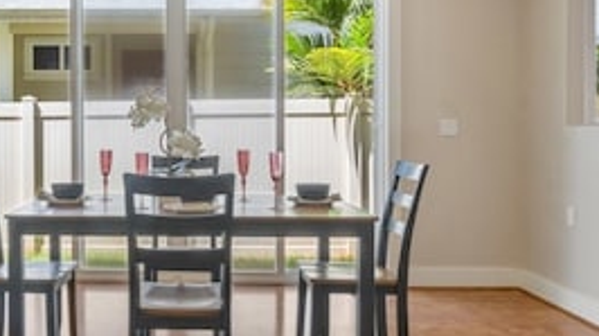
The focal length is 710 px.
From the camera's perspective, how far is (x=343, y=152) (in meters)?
5.40

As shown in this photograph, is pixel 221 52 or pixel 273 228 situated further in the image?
pixel 221 52

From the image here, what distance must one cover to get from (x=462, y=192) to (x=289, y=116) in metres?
1.30

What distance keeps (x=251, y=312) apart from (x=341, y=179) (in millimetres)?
1461

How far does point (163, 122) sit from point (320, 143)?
1.16 metres

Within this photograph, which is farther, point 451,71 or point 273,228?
point 451,71

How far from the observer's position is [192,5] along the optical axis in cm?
506

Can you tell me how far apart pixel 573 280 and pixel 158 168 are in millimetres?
2577

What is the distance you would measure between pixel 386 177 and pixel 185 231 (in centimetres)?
280

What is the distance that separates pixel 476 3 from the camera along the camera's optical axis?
5253 mm

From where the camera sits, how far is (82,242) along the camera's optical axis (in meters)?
5.06

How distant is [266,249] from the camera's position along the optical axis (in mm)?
5267

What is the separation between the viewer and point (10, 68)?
499cm

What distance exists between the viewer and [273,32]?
204 inches

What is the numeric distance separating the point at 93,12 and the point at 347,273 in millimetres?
2840

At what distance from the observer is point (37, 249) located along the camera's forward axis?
5167 millimetres

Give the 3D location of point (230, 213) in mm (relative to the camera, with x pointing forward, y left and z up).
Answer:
(2651, 261, -166)

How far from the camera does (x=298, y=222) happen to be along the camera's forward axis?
2.94 meters

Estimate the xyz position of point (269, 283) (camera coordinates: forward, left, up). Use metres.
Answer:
(5.12, 0.24, -0.81)

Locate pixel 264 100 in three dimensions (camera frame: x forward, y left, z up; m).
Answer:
(5.19, 0.27, 0.49)
